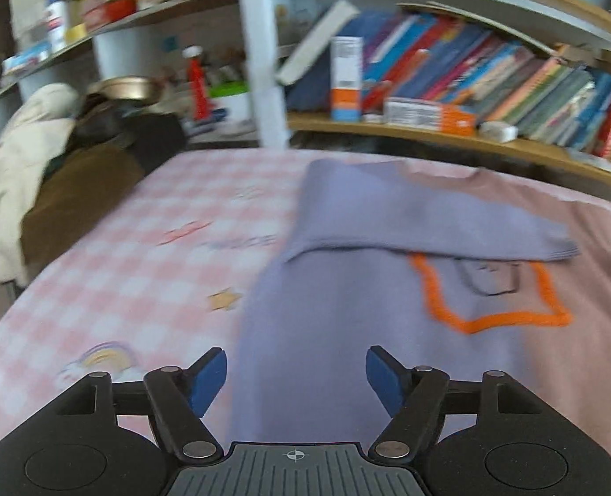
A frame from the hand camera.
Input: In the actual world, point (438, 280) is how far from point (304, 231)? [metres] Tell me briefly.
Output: It's about 0.137 m.
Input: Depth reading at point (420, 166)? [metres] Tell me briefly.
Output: Close to 0.464 m.
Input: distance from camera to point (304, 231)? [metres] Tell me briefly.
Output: Around 0.324 m.
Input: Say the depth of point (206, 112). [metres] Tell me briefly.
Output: The depth is 0.556 m.
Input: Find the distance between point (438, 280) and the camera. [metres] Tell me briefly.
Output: It's about 0.260 m away.
